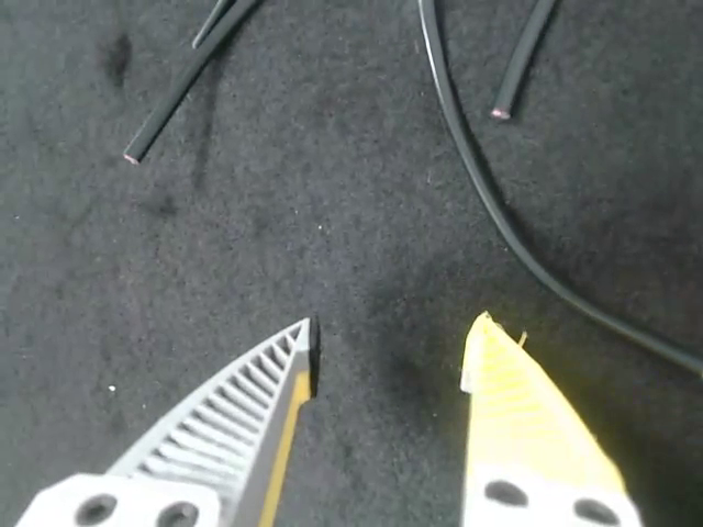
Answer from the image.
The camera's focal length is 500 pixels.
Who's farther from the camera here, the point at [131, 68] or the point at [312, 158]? the point at [131, 68]
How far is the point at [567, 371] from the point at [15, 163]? around 21.1 cm
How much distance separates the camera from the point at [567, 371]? around 12.8 cm
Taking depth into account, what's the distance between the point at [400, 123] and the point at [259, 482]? around 10.6 cm
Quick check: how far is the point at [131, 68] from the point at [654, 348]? around 19.0 cm
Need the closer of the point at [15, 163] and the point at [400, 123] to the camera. the point at [400, 123]
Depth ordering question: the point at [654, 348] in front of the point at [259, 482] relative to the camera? no
